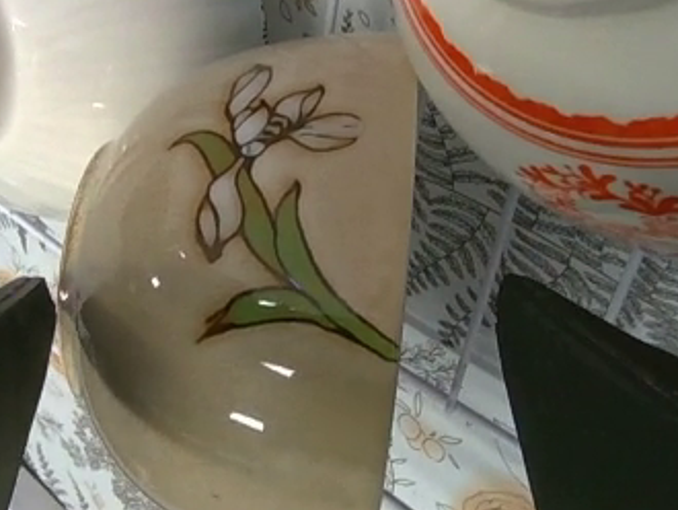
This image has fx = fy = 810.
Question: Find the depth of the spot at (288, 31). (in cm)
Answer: 24.4 centimetres from the camera.

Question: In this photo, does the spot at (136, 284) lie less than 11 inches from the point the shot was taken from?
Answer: Yep

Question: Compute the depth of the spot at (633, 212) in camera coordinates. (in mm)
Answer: The spot at (633, 212) sits about 116 millimetres away.

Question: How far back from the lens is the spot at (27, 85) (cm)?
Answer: The depth is 18.3 centimetres.

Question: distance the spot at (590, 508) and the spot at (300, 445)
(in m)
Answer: The distance is about 0.044 metres.

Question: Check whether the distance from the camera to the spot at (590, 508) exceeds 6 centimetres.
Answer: Yep

